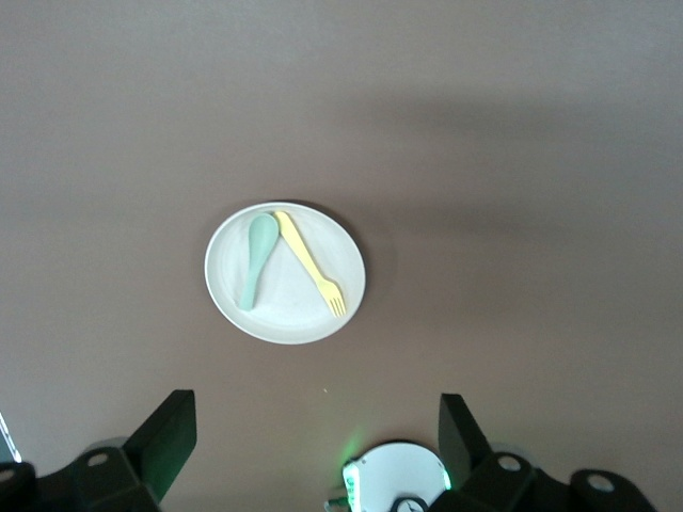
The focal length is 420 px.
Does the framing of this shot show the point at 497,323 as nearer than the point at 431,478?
Yes

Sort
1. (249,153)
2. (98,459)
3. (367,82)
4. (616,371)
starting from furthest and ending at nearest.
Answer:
(616,371), (249,153), (367,82), (98,459)

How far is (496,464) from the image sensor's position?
107 mm

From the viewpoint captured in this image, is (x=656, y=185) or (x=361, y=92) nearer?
(x=361, y=92)

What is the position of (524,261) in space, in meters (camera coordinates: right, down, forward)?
(0.228, 0.002, 0.524)

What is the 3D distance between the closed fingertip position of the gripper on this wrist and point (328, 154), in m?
0.357

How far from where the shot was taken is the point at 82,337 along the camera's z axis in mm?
589

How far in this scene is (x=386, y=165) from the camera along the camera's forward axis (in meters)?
0.475

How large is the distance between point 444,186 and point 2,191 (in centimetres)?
53.0

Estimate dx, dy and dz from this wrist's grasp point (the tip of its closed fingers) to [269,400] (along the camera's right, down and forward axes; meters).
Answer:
(-0.106, 0.153, 0.471)

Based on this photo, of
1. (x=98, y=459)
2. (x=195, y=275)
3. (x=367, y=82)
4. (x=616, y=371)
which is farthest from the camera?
(x=616, y=371)

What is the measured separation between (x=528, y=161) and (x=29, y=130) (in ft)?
1.863

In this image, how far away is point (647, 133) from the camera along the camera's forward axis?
17.83 inches

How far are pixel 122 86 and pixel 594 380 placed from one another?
2.388ft

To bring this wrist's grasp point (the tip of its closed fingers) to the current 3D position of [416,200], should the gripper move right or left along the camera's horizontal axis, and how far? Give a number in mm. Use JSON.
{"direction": "right", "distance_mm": 96}

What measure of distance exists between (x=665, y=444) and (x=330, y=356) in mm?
560

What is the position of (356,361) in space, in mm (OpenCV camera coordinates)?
(18, 146, 599)

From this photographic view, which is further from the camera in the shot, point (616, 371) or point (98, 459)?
point (616, 371)

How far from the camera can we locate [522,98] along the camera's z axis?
1.443ft

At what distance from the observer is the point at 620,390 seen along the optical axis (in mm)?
613

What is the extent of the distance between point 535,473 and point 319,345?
496 mm

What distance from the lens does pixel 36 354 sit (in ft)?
1.981

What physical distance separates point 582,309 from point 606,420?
0.221 meters

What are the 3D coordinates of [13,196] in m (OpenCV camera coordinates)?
(-0.403, -0.078, 0.499)

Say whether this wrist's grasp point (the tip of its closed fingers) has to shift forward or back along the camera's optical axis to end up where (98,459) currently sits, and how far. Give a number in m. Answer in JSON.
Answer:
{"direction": "back", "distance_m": 0.058}

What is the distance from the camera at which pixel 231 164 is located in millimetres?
478

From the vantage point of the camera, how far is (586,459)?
0.675m
